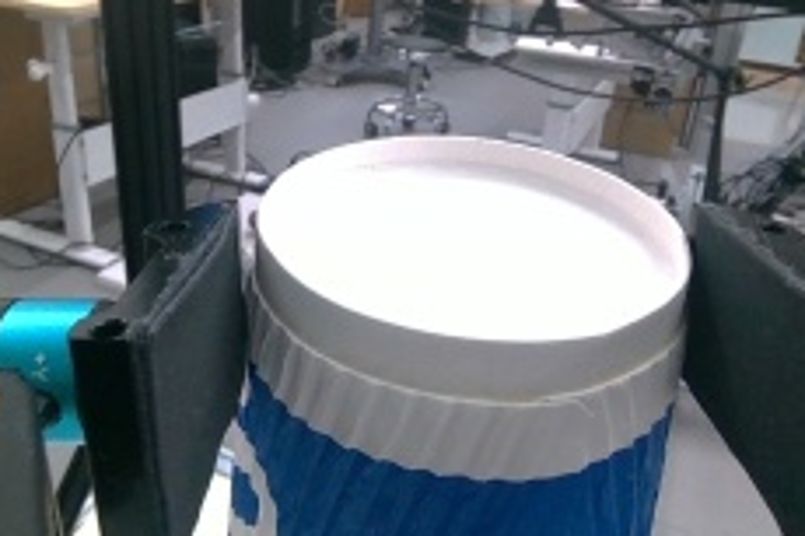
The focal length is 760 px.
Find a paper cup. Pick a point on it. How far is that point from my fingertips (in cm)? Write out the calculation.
Where the fingertips would meet: pixel (460, 297), depth ≈ 11.4 cm
Paper cup: pixel (449, 432), depth ≈ 7.9 cm
Forward = object depth - fingertip depth = 7.9 - 11.4 = -3.5 cm
Right of the fingertips ≈ -0.4 cm
Down from the fingertips ≈ 1.2 cm
Total distance = √(forward² + right² + down²) = √((-3.5)² + (-0.4)² + 1.2²) = 3.7 cm
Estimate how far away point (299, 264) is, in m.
0.09
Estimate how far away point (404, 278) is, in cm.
8.8
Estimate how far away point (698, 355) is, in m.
0.10
